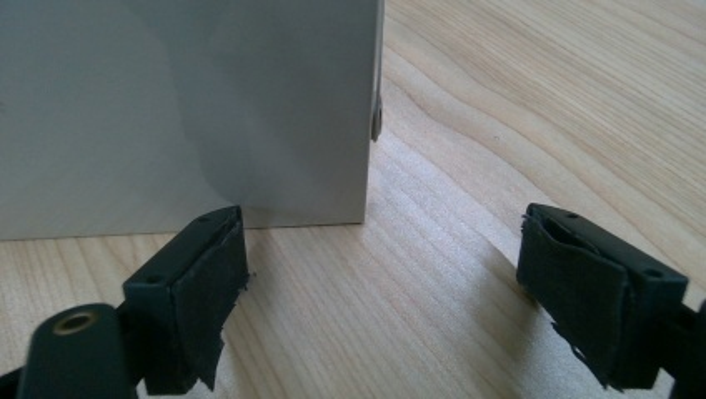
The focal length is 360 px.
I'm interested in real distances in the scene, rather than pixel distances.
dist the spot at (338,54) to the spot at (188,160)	4 centimeters
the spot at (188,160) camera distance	8 centimeters
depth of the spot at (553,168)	12 centimeters
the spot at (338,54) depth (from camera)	6 centimeters
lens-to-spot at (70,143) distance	8 centimeters
